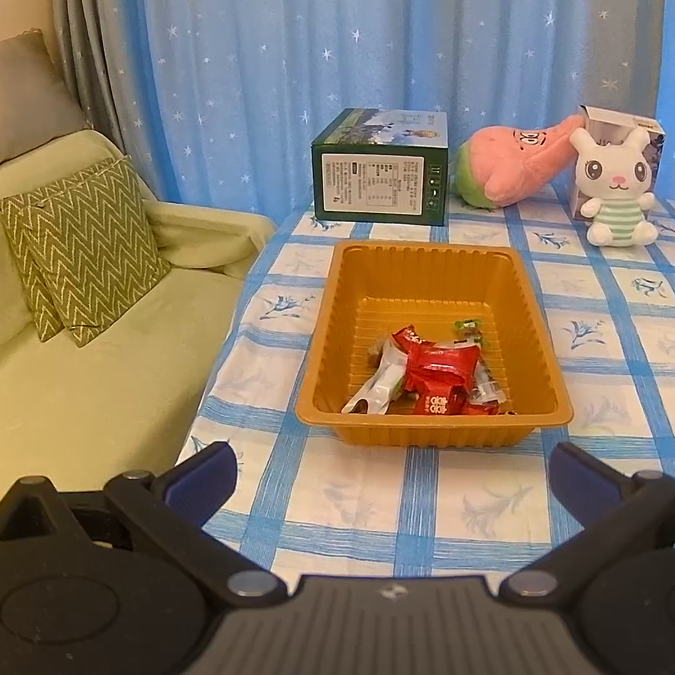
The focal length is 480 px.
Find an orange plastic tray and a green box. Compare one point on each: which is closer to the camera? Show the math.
Orange plastic tray: pixel (383, 288), depth ≈ 56.6 cm
Green box: pixel (379, 163), depth ≈ 67.1 cm
Comparison: 56.6 < 67.1
Closer: orange plastic tray
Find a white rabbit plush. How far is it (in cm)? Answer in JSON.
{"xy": [615, 175], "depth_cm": 62.8}
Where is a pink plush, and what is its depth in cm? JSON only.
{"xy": [504, 163], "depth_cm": 71.1}
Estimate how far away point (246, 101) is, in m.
1.113
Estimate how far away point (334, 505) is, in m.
0.357
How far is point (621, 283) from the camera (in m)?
0.610
